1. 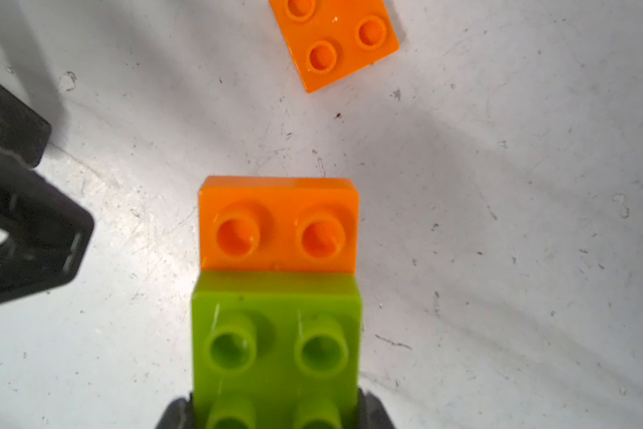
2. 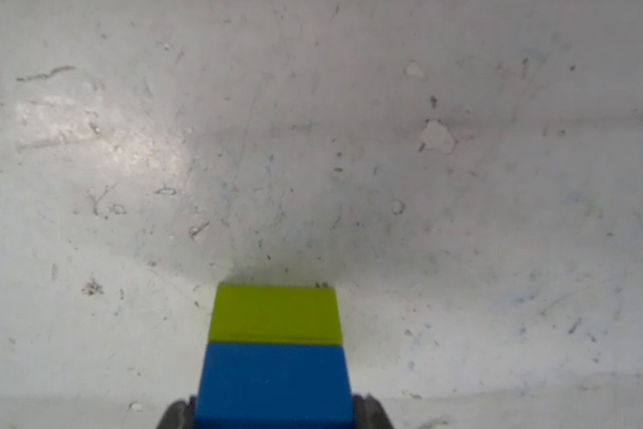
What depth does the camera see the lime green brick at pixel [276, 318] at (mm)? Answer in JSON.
{"answer_mm": 108}
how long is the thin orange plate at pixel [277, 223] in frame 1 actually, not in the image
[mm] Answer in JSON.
{"answer_mm": 31}
